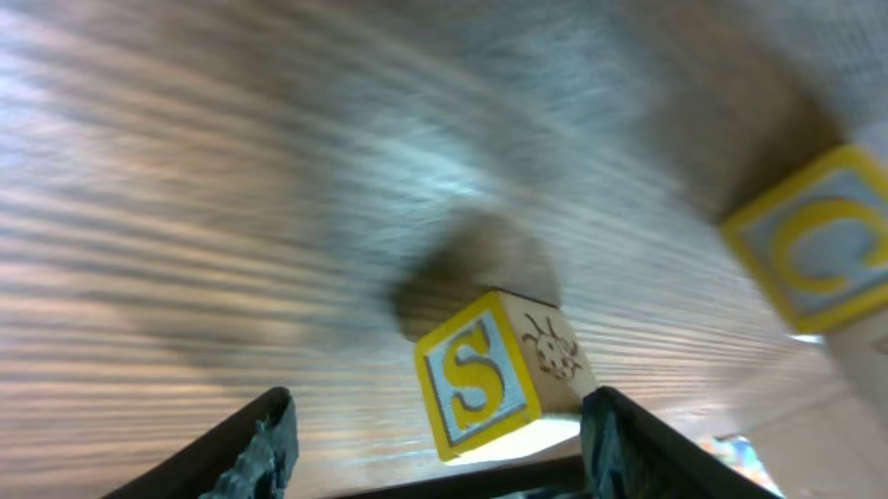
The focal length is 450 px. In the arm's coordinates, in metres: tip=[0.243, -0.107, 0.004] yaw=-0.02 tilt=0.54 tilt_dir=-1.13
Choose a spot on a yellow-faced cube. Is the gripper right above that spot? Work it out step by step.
Yellow-faced cube: pixel (504, 372)
Going straight down, the gripper lands at: (440, 409)
Gap right in the picture ≈ 0.014 m
Gap up in the picture ≈ 0.009 m
Picture right, in the arm's axes = (cos(yaw), sin(yaw)) = (cos(-0.02), sin(-0.02)) = (1.000, -0.020)
Picture up, in the arm's axes = (-sin(yaw), cos(yaw)) = (0.020, 1.000)
Move = gap right · picture right + gap up · picture up = 0.014 · (1.000, -0.020) + 0.009 · (0.020, 1.000) = (0.014, 0.009) m
Target = tip + move = (0.243, -0.107) + (0.014, 0.009) = (0.257, -0.098) m
Length of the move = √(0.014² + 0.009²) = 0.017 m
Lined up (within 0.02 m)? 0.017 < 0.02, so yes
